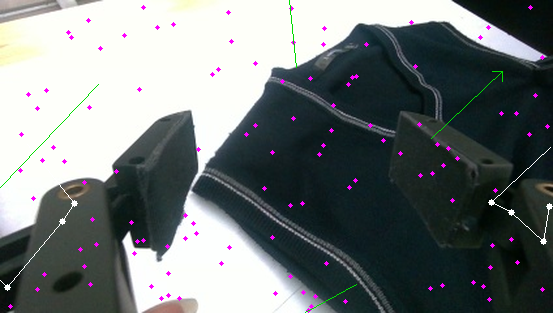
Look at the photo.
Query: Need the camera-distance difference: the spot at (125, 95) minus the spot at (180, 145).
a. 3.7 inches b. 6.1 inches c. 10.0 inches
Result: b. 6.1 inches
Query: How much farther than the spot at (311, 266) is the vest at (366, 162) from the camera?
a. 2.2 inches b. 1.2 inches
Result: a. 2.2 inches
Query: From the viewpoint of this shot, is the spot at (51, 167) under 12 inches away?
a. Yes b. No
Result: a. Yes
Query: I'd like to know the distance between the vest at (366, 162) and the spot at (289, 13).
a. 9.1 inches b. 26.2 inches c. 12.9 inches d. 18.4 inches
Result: a. 9.1 inches
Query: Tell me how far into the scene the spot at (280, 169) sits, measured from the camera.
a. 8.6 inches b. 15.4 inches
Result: a. 8.6 inches
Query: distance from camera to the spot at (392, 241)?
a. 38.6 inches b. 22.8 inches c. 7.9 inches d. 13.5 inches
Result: c. 7.9 inches
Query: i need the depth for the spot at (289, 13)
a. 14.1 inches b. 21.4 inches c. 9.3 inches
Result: a. 14.1 inches
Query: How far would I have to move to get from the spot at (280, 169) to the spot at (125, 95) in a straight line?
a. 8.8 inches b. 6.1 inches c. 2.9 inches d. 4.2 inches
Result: b. 6.1 inches
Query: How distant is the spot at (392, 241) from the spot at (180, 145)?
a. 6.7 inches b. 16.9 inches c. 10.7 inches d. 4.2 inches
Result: a. 6.7 inches
